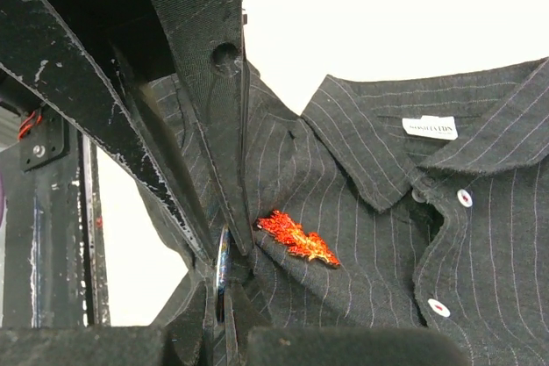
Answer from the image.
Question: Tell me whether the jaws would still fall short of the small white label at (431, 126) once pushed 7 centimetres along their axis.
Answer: Yes.

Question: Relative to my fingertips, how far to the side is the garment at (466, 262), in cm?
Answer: Right 14.8 centimetres.

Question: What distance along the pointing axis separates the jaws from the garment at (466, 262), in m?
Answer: 0.055 metres.

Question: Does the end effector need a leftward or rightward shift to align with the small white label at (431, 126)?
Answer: Right.

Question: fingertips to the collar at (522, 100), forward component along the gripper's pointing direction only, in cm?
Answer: 12.3 centimetres.

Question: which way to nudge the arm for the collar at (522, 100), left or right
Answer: Right.

